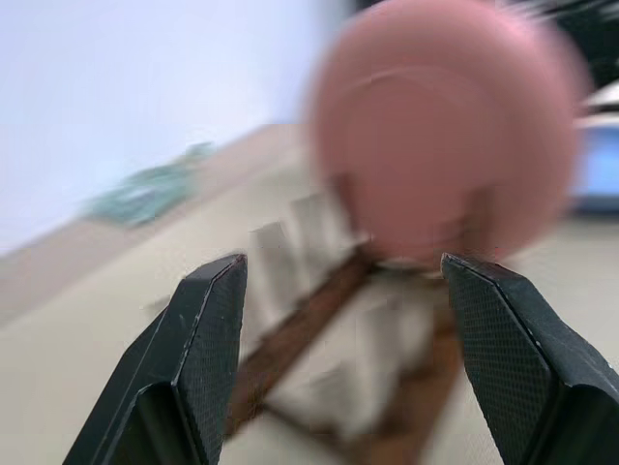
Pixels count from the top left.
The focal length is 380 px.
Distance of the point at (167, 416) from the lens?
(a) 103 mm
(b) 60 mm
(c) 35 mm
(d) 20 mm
b
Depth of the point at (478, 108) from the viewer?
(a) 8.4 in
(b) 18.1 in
a
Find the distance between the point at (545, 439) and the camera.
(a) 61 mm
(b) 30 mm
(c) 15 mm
a
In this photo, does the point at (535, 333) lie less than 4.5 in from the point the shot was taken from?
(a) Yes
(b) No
a
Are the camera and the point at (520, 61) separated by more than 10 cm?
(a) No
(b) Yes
b
